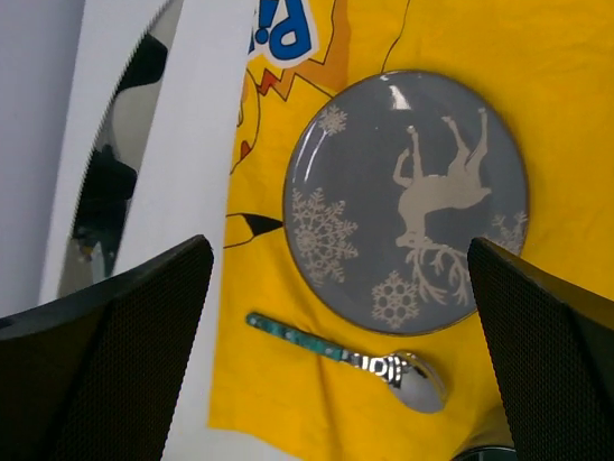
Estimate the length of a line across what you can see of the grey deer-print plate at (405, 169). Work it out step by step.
Actual size ≈ 20.9 cm
Edge pixels: (326, 303), (481, 97)
Size in the image = √((481 - 326)² + (303 - 97)²) = 258 px
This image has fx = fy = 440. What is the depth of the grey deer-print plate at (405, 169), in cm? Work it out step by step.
Depth = focal length · actual size / size in the image = 440 · 20.9 / 258 = 35.6 cm
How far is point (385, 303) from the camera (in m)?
0.36
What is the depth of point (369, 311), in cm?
36.1
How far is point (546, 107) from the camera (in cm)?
31.2
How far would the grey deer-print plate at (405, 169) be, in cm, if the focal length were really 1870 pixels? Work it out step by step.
Depth = focal length · actual size / size in the image = 1870 · 20.9 / 258 = 151.5 cm
